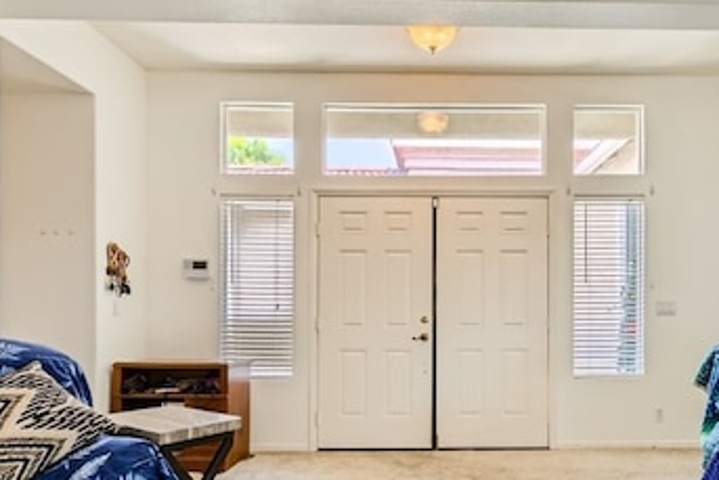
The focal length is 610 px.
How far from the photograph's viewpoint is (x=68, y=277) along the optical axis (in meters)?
4.32

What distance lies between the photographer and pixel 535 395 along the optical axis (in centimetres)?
456

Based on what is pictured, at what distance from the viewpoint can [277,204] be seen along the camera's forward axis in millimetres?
4946

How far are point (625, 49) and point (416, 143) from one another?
1.67 meters

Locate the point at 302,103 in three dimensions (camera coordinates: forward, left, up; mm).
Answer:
(5005, 399, 1026)

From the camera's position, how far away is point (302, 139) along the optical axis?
16.3ft

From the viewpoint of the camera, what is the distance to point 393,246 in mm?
4815

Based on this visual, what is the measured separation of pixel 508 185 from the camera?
4.71 metres

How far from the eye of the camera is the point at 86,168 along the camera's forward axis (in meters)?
4.37

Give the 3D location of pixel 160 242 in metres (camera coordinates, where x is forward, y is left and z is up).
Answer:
(5.03, 1.49, -0.05)

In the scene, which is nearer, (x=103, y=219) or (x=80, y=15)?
(x=80, y=15)

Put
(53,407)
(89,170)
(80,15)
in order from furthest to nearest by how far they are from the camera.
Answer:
(89,170)
(80,15)
(53,407)

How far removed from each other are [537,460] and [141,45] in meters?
4.02

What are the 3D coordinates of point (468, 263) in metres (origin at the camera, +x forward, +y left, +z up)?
(4.73, -0.87, -0.19)

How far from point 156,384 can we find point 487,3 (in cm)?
332

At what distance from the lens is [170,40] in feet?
15.0

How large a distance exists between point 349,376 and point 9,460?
271 centimetres

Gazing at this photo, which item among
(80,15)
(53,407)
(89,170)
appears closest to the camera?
(53,407)

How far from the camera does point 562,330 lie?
4.57 meters

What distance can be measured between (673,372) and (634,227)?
119 cm

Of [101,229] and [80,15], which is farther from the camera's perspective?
[101,229]

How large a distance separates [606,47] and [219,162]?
2.99 m

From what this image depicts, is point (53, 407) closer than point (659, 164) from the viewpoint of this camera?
Yes
